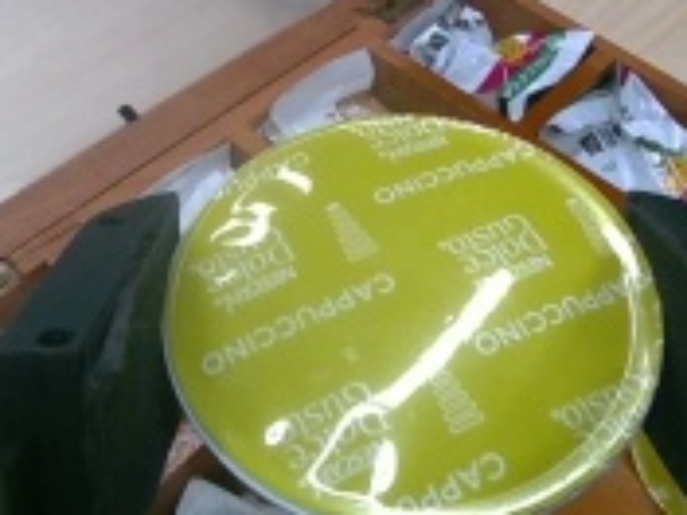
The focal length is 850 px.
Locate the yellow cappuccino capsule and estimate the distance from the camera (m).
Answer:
[419, 321], 0.091 m

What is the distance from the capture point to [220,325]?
92mm

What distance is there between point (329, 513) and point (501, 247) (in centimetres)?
3.4

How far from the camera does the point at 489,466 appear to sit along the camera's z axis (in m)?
0.08

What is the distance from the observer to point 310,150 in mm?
103

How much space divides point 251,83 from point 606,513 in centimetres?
16.2

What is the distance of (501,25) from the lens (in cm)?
31.0

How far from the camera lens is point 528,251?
0.310ft

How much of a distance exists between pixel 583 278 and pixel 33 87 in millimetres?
264

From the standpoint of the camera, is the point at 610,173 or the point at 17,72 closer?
the point at 610,173

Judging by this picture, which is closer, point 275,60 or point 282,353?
point 282,353

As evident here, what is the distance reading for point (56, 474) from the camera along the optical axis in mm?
71

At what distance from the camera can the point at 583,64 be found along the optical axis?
0.29 m

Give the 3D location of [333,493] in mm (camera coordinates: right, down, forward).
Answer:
(-1, 22, 82)

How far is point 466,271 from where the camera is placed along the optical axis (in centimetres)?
9.4

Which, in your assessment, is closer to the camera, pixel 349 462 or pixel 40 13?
pixel 349 462

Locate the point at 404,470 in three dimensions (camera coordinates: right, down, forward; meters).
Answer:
(0.006, 0.020, 0.083)

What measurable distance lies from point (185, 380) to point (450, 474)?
29 mm
